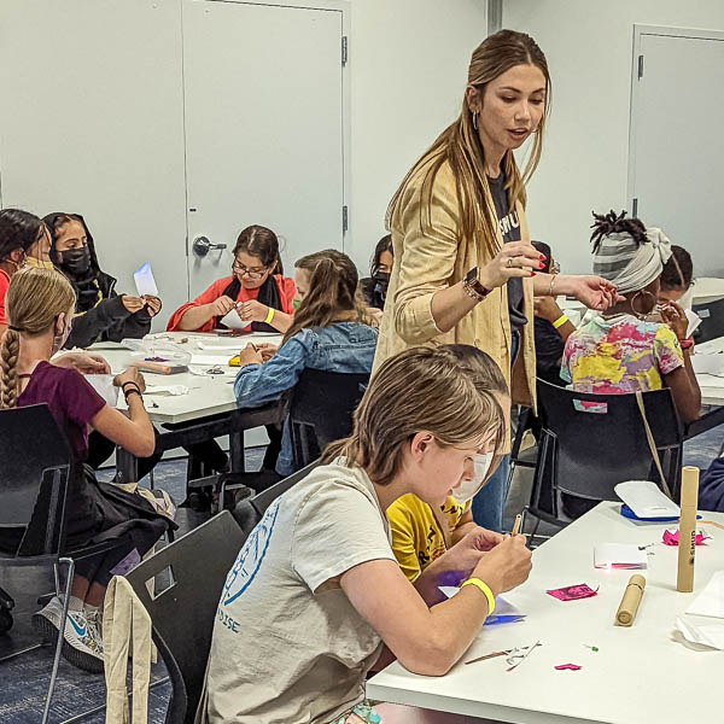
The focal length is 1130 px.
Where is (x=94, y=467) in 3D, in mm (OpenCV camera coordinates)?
(-1117, 441, 4734)

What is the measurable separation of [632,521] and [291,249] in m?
4.29

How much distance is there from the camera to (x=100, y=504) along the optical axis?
3271 mm

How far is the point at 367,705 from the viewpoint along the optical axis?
5.86 feet

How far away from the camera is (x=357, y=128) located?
6605 millimetres

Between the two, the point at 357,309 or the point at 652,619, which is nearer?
the point at 652,619

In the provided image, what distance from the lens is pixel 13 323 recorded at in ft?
10.5

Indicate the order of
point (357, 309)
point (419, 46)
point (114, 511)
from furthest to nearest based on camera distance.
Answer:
1. point (419, 46)
2. point (357, 309)
3. point (114, 511)

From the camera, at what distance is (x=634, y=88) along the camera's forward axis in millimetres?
7293

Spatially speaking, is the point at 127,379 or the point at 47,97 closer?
the point at 127,379

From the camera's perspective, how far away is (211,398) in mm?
3869

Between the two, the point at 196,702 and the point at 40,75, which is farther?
the point at 40,75

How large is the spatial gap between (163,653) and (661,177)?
6.40m

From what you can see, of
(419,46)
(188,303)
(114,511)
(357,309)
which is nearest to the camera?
(114,511)

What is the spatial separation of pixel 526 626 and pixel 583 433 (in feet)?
5.51

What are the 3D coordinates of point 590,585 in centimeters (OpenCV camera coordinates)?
(39, 39, 195)

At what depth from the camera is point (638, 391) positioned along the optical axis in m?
3.42

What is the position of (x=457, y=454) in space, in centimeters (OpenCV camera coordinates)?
(16, 15, 184)

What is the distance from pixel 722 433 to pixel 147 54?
12.6 feet

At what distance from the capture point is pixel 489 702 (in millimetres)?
1511

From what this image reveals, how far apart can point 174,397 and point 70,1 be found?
2625 mm

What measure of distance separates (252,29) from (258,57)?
148mm

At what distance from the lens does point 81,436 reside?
322cm
